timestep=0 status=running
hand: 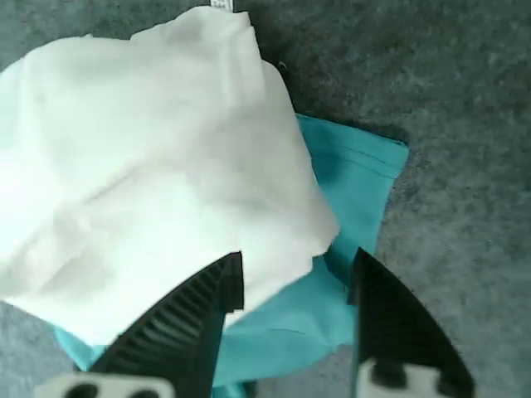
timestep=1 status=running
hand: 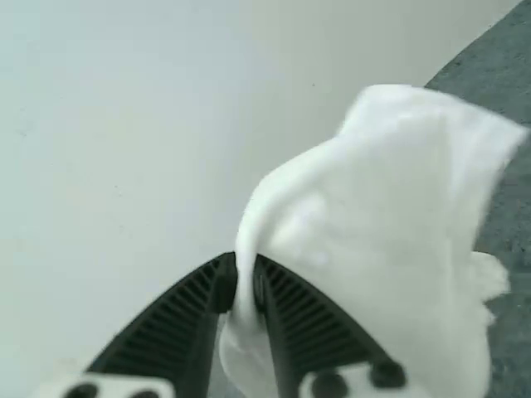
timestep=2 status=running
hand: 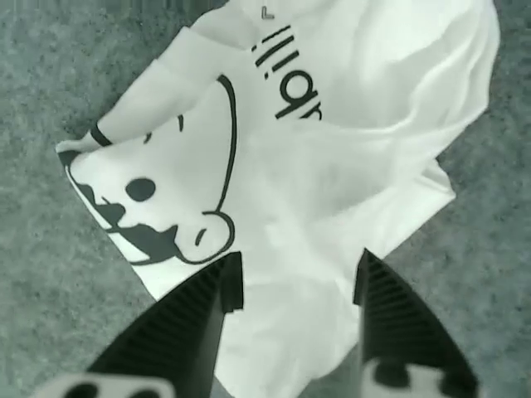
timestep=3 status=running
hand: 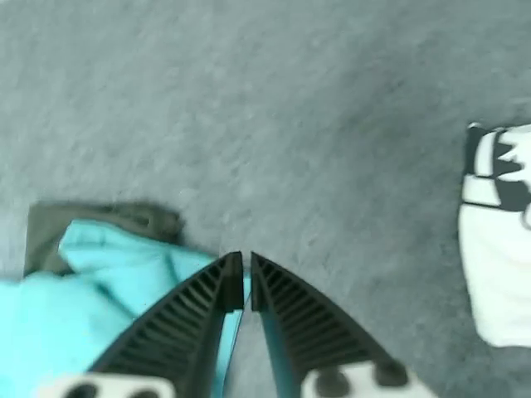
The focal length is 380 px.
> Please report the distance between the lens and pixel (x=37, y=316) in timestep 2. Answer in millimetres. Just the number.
200
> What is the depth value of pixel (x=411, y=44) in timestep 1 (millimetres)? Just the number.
503
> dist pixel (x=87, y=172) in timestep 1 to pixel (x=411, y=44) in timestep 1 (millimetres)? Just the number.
436
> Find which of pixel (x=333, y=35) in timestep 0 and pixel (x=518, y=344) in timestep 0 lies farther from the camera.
pixel (x=518, y=344) in timestep 0
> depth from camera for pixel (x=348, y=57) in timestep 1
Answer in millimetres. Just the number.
493
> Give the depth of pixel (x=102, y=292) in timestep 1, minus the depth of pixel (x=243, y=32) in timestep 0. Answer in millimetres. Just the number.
290
